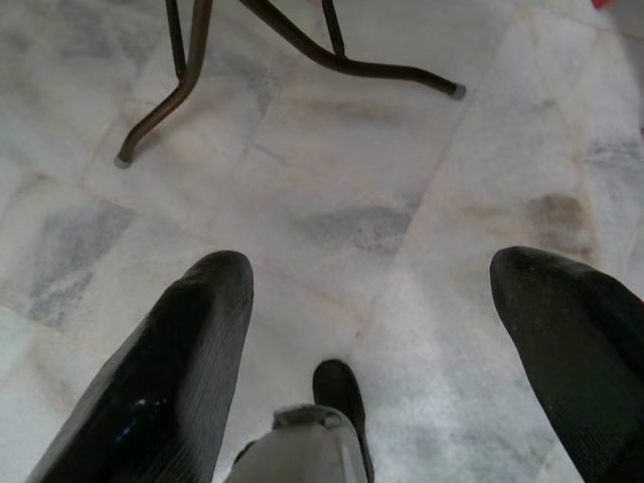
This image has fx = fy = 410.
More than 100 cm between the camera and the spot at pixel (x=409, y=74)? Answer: no
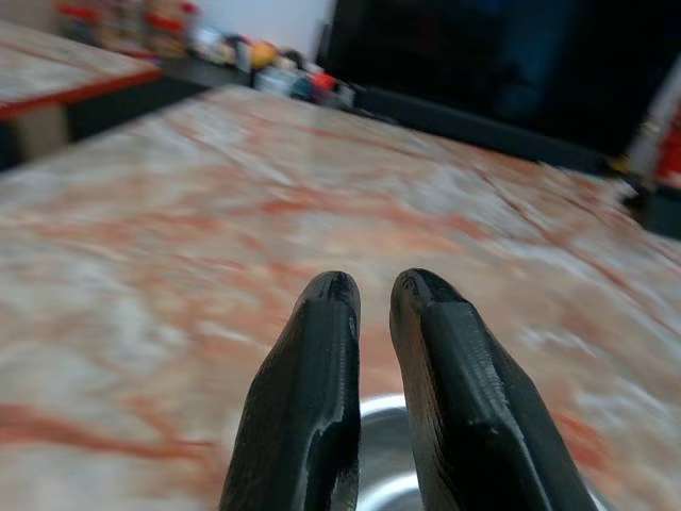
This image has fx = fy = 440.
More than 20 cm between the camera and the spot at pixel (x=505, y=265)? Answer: yes
